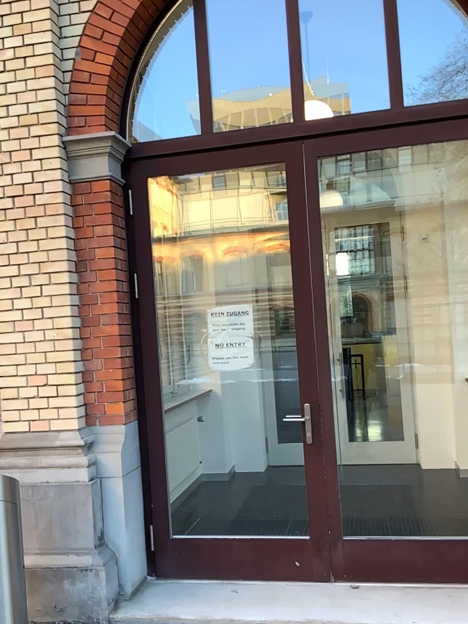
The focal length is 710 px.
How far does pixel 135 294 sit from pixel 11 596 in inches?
76.3

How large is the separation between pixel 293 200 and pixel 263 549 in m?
2.20

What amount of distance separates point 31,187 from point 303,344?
1.95 meters

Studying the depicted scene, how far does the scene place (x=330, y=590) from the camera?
4210 millimetres

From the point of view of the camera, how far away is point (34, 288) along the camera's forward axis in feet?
14.3

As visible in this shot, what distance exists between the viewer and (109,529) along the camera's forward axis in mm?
4252

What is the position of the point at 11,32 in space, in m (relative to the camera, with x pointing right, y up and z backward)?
(-1.39, 1.74, -4.40)

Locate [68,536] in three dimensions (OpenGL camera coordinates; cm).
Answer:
(-99, -135, -420)

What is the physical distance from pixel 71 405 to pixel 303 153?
210cm

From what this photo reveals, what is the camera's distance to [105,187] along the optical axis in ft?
14.9

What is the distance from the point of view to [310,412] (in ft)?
14.4

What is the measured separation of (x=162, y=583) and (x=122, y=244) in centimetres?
217

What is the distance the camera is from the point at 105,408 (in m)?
4.39

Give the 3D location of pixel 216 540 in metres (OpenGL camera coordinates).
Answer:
(-0.11, -1.46, -4.53)

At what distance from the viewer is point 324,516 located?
4393 millimetres

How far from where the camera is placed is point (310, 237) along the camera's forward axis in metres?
4.45

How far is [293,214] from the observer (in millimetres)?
4475

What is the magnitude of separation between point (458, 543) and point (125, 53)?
3610 mm
